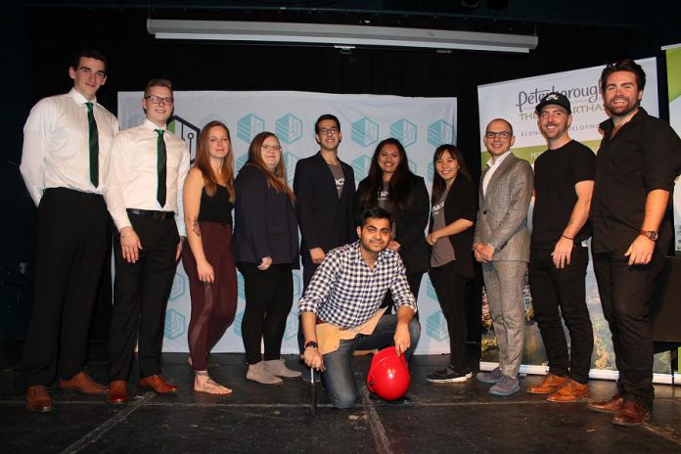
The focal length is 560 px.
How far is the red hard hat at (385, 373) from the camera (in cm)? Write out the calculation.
Edges: (389, 346), (388, 401)
Real size ≈ 29.4 cm
Apparent size = sqrt((389 - 388)^2 + (401 - 346)^2) = 55 px
Distance = focal length * real size / apparent size = 560 * 29.4 / 55 = 299.3 cm
